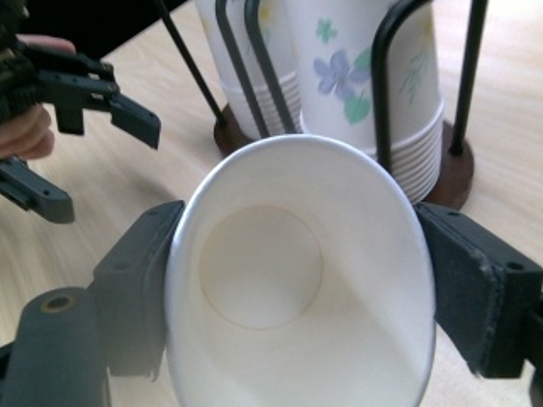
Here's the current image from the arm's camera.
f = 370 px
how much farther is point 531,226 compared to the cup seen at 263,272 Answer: 6.9 cm
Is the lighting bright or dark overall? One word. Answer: Bright
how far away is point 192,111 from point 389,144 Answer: 24.3 cm
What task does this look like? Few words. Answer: Handling paper cups from a holder
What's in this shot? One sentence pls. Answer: A white cup sits between dark gripper jaws with its open end facing the camera, with stacks of floral paper cups in a black wire holder behind it on a light wood-look surface and part of another gripper and a hand at the left.
